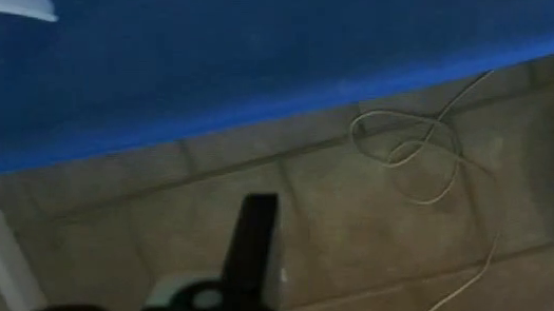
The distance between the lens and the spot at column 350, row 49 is 375 millimeters.
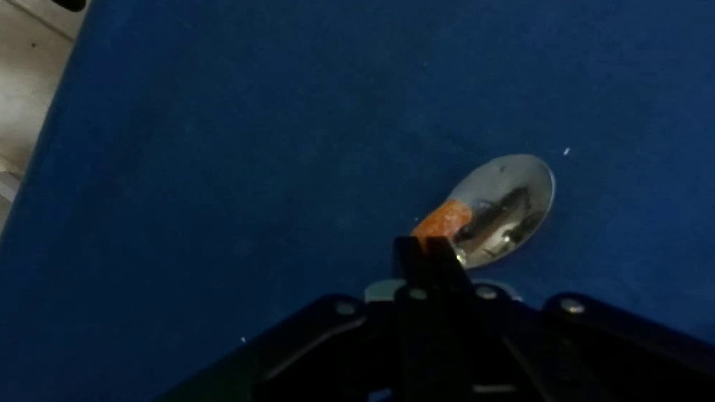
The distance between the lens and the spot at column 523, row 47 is 217 millimeters.
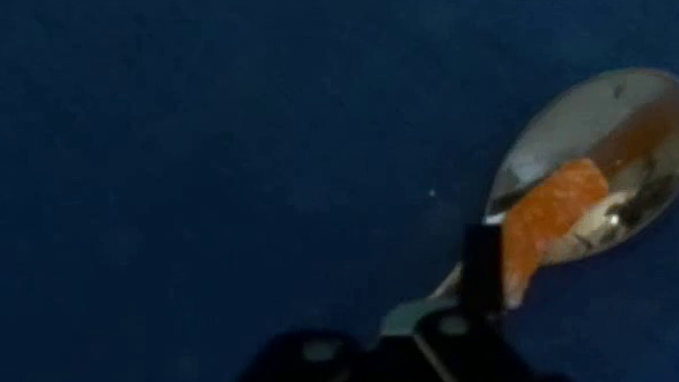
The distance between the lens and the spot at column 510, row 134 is 194 millimeters.
